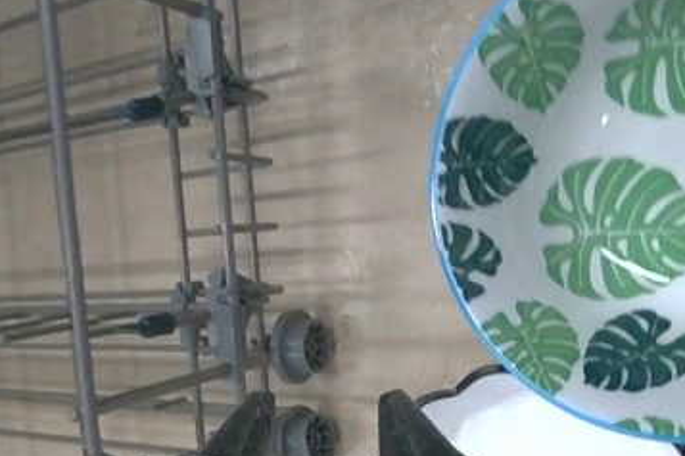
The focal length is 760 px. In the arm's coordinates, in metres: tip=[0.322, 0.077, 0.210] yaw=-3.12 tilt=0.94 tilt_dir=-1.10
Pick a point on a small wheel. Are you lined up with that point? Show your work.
Small wheel: at (304, 342)
Where the gripper would land if lowered straight down: (572, 327)
Offset right in the picture ≈ -0.116 m
Offset up in the picture ≈ -0.008 m
Picture right, in the arm's axes = (cos(yaw), sin(yaw)) = (cos(-3.12), sin(-3.12)) = (-1.000, -0.022)
Picture up, in the arm's axes = (-sin(yaw), cos(yaw)) = (0.022, -1.000)
Move = offset right * picture right + offset up * picture up = -0.116 * (-1.000, -0.022) + (-0.008) * (0.022, -1.000) = (0.116, 0.011) m
Target = tip + move = (0.322, 0.077) + (0.116, 0.011) = (0.438, 0.088) m
Length of the move = sqrt(0.116^2 + 0.011^2) = 0.117 m
Lined up (within 0.02 m)? 0.117 >= 0.02, so no
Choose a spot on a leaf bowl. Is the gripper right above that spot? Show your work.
Leaf bowl: at (684, 173)
Where the gripper would land if lowered straight down: (572, 327)
Offset right in the picture ≈ 0.052 m
Offset up in the picture ≈ 0.052 m
Picture right, in the arm's axes = (cos(yaw), sin(yaw)) = (cos(-3.12), sin(-3.12)) = (-1.000, -0.022)
Picture up, in the arm's axes = (-sin(yaw), cos(yaw)) = (0.022, -1.000)
Move = offset right * picture right + offset up * picture up = 0.052 * (-1.000, -0.022) + 0.052 * (0.022, -1.000) = (-0.051, -0.053) m
Target = tip + move = (0.322, 0.077) + (-0.051, -0.053) = (0.271, 0.024) m
Length of the move = sqrt((-0.051)^2 + (-0.053)^2) = 0.074 m
Lined up (within 0.02 m)? 0.074 >= 0.02, so no
